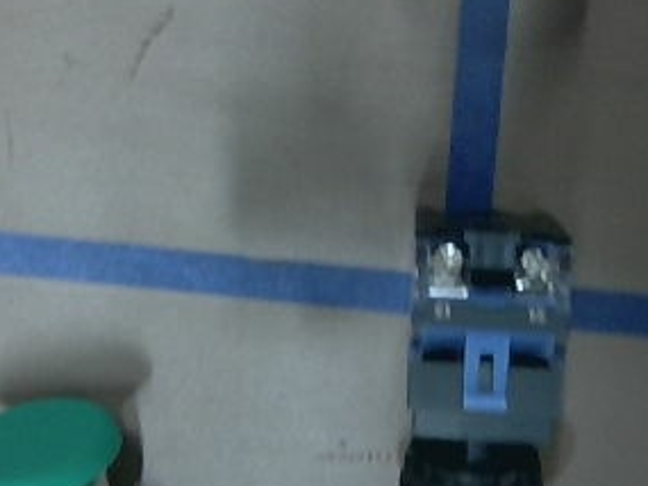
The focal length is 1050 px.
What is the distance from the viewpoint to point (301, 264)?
0.231 metres

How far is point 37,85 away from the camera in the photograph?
226 mm

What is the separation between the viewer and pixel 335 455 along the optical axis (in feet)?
0.799

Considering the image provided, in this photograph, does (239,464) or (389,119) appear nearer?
(389,119)

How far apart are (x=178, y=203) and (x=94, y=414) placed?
0.167 ft

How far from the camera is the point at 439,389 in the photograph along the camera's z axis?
0.645ft

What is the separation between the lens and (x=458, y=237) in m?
0.195

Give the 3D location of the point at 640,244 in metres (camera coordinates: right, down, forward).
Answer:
(0.067, 0.000, 0.222)

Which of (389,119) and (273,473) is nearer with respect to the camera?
(389,119)

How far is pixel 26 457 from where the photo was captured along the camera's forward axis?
0.732 ft

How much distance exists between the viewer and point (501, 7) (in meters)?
0.211

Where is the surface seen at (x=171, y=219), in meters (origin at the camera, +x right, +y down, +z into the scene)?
(-0.033, -0.005, 0.231)

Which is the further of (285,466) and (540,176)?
(285,466)

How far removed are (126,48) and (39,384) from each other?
8.1 cm

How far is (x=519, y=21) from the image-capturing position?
0.694 feet

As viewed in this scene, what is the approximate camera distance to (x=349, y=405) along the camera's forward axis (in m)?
0.240

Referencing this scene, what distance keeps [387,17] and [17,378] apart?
4.65 inches

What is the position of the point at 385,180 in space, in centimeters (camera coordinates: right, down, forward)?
(1.3, -1.3, 22.4)

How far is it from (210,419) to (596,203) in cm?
10.0

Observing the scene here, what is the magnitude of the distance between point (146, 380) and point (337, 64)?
0.277ft

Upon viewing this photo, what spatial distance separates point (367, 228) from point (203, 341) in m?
0.046
